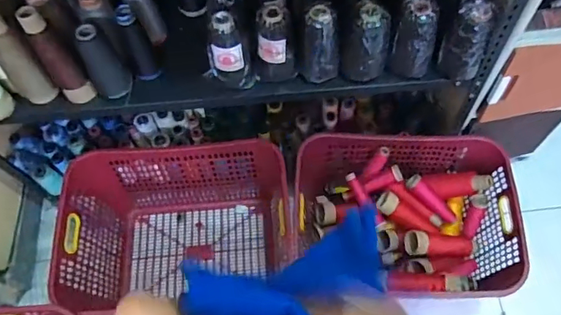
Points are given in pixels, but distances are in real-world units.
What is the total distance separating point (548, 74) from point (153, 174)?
3.654 feet

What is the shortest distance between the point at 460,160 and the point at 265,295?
4.001ft

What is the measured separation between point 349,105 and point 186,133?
460 millimetres

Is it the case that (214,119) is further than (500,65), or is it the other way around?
(214,119)

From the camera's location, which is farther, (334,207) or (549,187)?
(549,187)

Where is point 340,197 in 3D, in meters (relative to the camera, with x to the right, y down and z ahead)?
(0.170, 0.113, 1.306)

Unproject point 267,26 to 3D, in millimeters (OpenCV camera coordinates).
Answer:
(-24, -250, 895)

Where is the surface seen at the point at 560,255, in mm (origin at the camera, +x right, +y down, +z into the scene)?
(868, 304, 1393)

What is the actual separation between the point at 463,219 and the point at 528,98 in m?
0.400

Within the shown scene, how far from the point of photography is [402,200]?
129.1 centimetres

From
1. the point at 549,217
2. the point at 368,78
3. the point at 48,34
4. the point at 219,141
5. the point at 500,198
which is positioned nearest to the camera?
the point at 48,34

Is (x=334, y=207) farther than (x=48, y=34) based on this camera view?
Yes

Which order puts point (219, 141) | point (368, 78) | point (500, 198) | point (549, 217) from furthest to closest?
point (549, 217) > point (219, 141) > point (500, 198) > point (368, 78)

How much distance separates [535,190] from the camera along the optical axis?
4.732 feet

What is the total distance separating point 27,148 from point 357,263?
1.297 m

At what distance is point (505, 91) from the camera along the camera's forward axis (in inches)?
40.76

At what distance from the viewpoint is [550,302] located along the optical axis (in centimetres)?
139.6

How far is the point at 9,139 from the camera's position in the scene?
4.365 feet

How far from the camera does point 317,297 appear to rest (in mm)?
208

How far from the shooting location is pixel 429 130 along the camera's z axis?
54.66 inches

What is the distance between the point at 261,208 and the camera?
4.571ft

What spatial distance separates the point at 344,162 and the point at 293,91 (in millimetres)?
328

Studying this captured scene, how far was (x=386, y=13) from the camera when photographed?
89.5 centimetres
